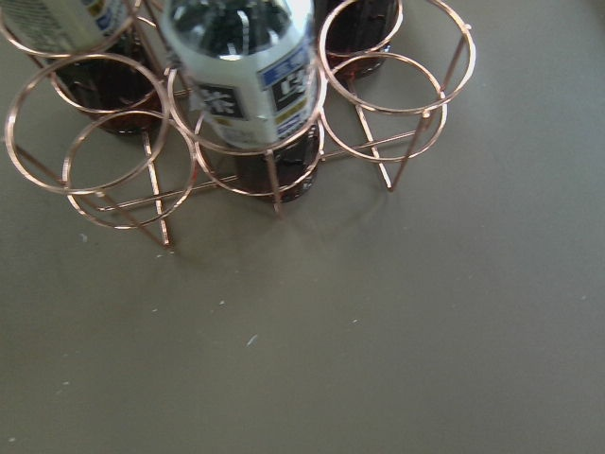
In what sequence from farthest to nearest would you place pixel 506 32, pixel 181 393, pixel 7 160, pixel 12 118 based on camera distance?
pixel 506 32 > pixel 7 160 > pixel 181 393 > pixel 12 118

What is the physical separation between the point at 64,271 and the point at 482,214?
0.321 meters

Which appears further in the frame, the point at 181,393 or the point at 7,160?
the point at 7,160

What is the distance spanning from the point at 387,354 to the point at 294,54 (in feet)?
0.706

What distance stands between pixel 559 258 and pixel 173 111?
0.289 m

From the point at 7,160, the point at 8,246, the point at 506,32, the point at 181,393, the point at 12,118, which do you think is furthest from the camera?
the point at 506,32

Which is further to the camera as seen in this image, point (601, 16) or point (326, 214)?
point (601, 16)

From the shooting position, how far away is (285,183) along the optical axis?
29.6 cm

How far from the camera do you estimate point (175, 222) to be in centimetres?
34.1

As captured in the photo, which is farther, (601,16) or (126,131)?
(601,16)

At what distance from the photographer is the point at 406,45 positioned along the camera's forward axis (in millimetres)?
387

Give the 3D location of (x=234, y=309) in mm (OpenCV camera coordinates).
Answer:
(-50, 58, 320)

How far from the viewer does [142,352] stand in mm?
312

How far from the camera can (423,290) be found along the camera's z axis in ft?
1.058

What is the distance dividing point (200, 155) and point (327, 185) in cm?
10.4

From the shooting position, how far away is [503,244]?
332 millimetres

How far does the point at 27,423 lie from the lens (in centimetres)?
29.9

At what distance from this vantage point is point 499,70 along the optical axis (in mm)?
378

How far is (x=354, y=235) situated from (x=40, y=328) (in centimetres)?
24.0

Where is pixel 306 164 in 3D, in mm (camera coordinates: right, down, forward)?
(2, -43, 288)

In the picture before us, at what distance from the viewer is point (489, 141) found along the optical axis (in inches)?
14.08

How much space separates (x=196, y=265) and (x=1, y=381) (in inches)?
6.14

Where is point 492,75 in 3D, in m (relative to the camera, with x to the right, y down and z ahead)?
(0.163, -0.132, 0.377)
